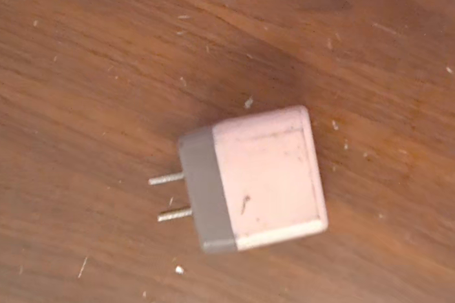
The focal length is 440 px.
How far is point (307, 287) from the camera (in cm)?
17.8
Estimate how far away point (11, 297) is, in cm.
19.2
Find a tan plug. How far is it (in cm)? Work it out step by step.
Location: (258, 181)
Endpoints: (223, 120), (251, 248)
Apparent size = sqrt((251 - 223)^2 + (248 - 120)^2) = 131 px
Real size ≈ 4.2 cm
Depth = focal length * real size / apparent size = 440 * 4.2 / 131 = 14.1 cm
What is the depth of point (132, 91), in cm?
17.6
